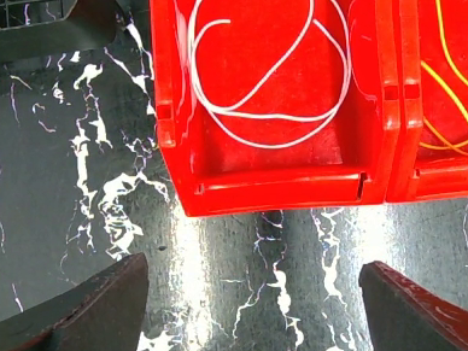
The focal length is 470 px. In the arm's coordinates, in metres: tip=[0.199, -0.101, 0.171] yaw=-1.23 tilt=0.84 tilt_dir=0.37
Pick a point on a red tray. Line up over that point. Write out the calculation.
Red tray: pixel (340, 168)
Going straight down, the gripper lands at: (267, 232)
Offset right in the picture ≈ 0.043 m
Offset up in the picture ≈ 0.040 m
Picture right, in the arm's axes = (cos(yaw), sin(yaw)) = (cos(-1.23), sin(-1.23)) = (0.334, -0.942)
Picture up, in the arm's axes = (-sin(yaw), cos(yaw)) = (0.942, 0.334)
Move = offset right × picture right + offset up × picture up = 0.043 × (0.334, -0.942) + 0.040 × (0.942, 0.334) = (0.052, -0.027) m
Target = tip + move = (0.199, -0.101) + (0.052, -0.027) = (0.251, -0.128) m
Length of the move = √(0.052² + (-0.027)²) = 0.059 m
Lined up before the move (within 0.02 m)? 0.059 ≥ 0.02, so no
